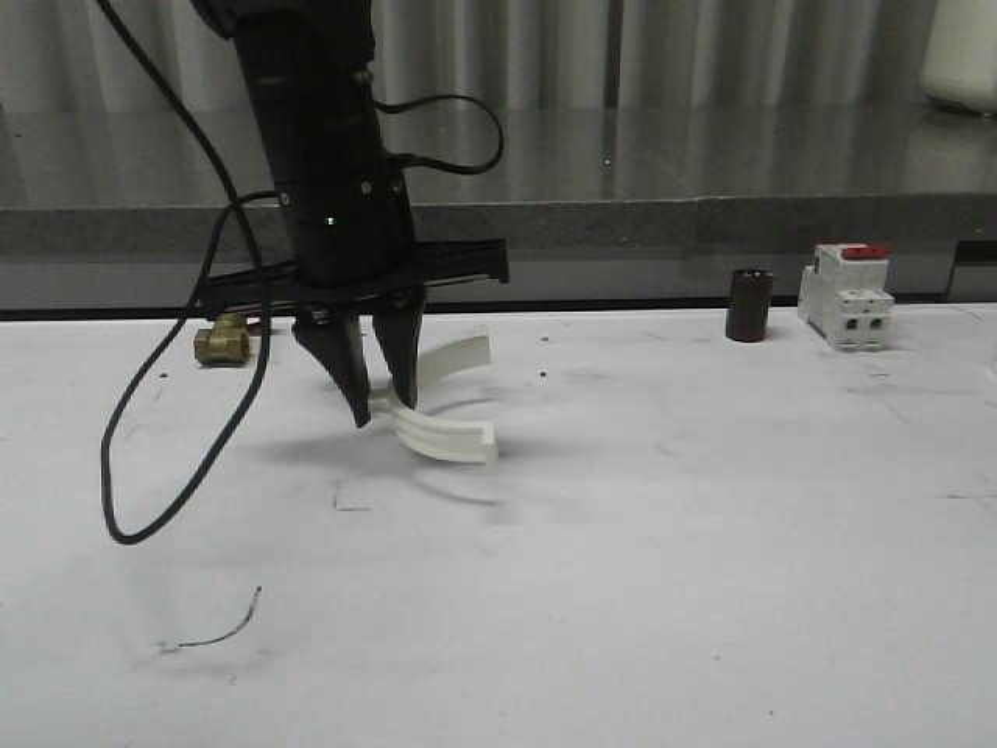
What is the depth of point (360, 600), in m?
0.340
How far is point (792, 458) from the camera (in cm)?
44.4
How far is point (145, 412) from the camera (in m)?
0.507
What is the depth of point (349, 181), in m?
0.361
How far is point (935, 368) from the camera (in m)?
0.548
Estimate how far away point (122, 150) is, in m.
1.248
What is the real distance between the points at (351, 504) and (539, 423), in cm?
13.7
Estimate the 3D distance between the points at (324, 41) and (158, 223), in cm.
35.6
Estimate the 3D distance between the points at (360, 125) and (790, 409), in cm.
32.2
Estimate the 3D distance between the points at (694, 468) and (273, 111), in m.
0.288
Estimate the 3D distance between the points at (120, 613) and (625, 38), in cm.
110.6
